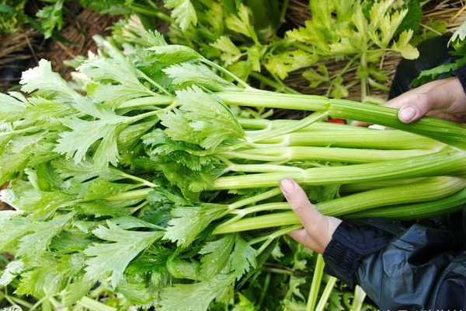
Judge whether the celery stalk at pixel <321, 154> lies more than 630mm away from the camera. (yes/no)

Yes.

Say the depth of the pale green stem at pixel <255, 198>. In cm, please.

98.5cm.

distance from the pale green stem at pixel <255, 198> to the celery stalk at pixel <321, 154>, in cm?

10.9cm.

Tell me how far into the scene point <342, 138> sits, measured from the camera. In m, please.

0.991m.

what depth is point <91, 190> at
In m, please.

0.933m.

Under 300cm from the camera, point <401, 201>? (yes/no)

Yes.

